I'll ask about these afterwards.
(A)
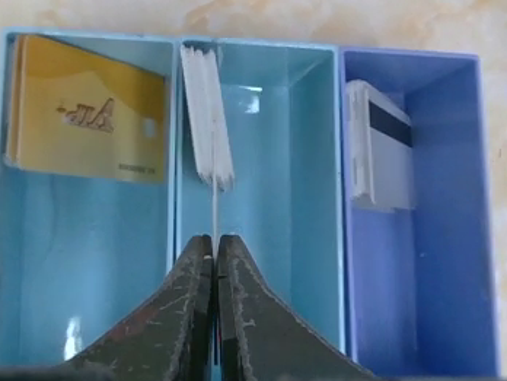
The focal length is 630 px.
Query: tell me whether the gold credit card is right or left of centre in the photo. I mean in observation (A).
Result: left
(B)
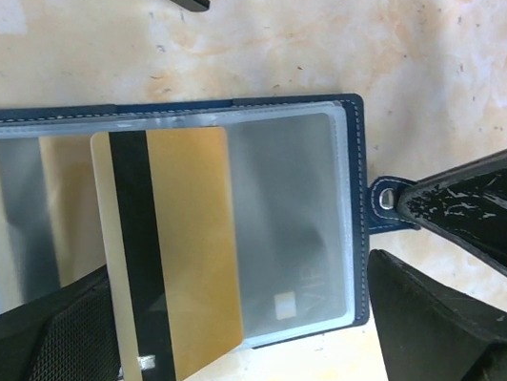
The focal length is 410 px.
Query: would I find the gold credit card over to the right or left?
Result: left
